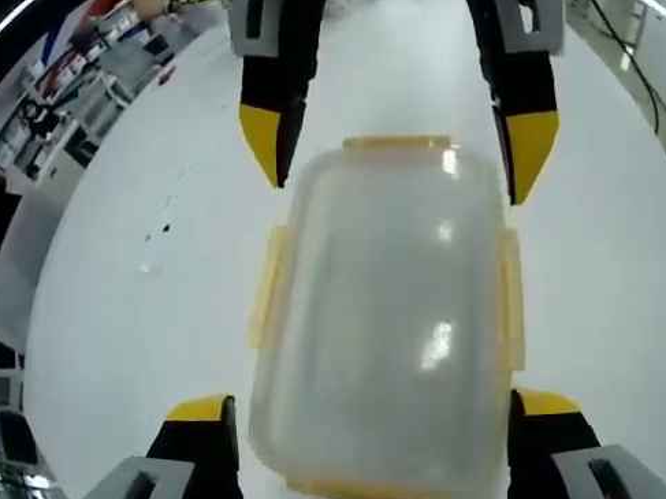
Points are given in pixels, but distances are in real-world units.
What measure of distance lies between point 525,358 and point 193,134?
47.0 cm

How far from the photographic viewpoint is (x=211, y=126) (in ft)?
1.200

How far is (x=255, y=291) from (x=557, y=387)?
0.745 feet

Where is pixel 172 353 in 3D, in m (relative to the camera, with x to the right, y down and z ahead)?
(-0.146, 0.089, 0.220)

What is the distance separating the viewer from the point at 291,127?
0.122m

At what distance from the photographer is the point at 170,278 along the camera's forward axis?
0.845ft

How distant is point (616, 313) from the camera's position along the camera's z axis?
0.418ft

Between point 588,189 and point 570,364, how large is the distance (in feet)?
0.496

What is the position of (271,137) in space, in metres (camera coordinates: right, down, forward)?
(-0.029, -0.051, 0.124)

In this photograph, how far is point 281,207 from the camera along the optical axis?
0.250 meters

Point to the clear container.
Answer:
(384,323)

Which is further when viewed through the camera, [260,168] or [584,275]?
[260,168]

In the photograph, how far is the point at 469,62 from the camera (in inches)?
11.21

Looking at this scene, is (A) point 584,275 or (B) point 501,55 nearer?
(B) point 501,55

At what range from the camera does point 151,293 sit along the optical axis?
259 mm

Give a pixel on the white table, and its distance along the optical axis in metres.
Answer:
(131, 289), 0.274 metres

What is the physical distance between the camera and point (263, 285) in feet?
0.713

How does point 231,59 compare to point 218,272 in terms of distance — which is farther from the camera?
point 231,59

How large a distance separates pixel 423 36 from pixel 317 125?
25.1cm
